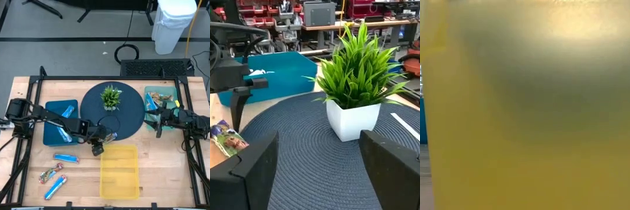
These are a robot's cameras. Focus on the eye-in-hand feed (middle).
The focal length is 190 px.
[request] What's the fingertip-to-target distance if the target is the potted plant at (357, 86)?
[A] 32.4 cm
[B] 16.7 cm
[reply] B
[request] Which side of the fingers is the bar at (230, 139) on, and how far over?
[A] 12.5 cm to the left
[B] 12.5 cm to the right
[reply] A
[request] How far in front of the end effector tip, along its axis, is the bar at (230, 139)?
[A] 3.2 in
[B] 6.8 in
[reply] B
